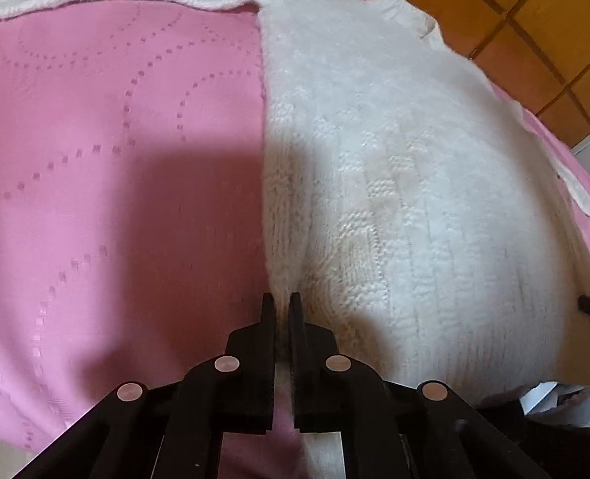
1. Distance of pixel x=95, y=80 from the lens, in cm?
Estimated at 13.3 centimeters.
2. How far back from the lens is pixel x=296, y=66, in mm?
It's 190 millimeters away.
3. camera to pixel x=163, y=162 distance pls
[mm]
Depth: 131 millimeters.
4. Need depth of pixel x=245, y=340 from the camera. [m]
It's roughly 0.091 meters from the lens.
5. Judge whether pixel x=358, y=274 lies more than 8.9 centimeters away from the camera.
yes
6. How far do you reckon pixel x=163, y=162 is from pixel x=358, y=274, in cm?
Just about 10.5 centimeters.
